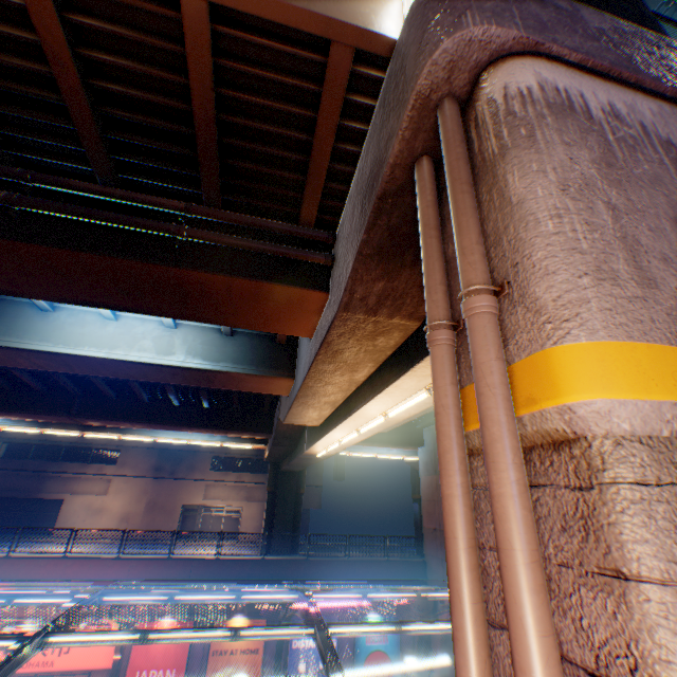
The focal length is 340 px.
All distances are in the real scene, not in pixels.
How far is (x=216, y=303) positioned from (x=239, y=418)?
51.1 ft

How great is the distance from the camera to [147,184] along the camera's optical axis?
6.37 m

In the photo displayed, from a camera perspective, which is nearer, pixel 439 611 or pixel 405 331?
pixel 405 331

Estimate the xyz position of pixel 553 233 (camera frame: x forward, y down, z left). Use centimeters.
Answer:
(218, -68, -139)

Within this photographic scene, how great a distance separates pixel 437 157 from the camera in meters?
3.68

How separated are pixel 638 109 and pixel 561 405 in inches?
124

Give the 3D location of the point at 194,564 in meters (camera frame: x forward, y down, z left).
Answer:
(18.14, 12.10, 7.74)

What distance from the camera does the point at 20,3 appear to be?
162 inches

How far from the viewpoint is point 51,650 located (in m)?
15.4

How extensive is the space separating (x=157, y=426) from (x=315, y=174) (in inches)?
791

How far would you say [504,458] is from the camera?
185 cm

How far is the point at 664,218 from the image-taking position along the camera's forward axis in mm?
2398

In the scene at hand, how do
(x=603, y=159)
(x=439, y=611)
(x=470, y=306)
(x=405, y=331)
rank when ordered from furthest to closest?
(x=439, y=611) > (x=405, y=331) > (x=603, y=159) > (x=470, y=306)

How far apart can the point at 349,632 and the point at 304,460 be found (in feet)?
37.0

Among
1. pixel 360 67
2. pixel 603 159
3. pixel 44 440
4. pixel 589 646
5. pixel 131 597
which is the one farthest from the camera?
pixel 44 440

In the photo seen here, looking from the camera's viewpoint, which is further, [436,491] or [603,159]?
[436,491]

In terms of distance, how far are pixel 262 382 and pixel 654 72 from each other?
11.0 meters

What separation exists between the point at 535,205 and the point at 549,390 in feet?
4.21

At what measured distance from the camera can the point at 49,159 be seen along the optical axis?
229 inches

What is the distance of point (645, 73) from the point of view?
3.28 metres

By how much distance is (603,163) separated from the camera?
2514mm

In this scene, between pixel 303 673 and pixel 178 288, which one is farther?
pixel 303 673

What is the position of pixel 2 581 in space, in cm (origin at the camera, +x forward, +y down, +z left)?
(1600, 1148, 1588)
